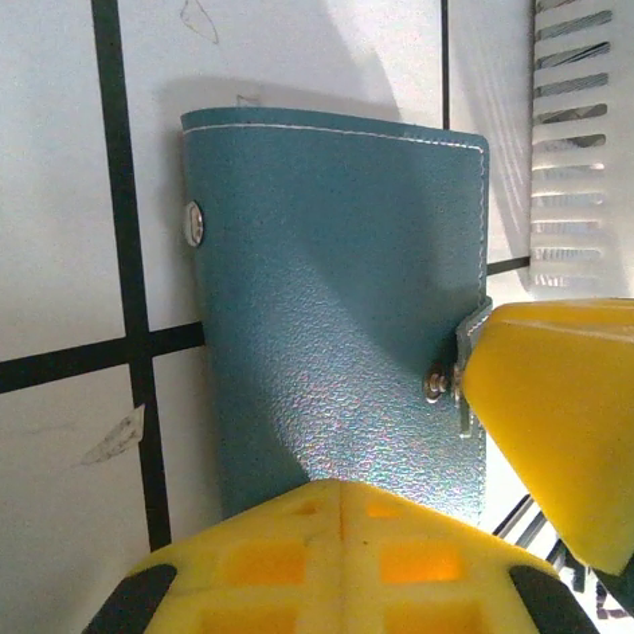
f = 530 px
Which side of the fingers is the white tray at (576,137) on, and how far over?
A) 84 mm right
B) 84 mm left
A)
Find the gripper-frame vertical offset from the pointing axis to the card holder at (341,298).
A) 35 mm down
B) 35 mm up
B)
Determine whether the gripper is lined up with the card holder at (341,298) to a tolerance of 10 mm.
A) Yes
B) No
B)
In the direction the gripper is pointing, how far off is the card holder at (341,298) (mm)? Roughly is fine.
11 mm
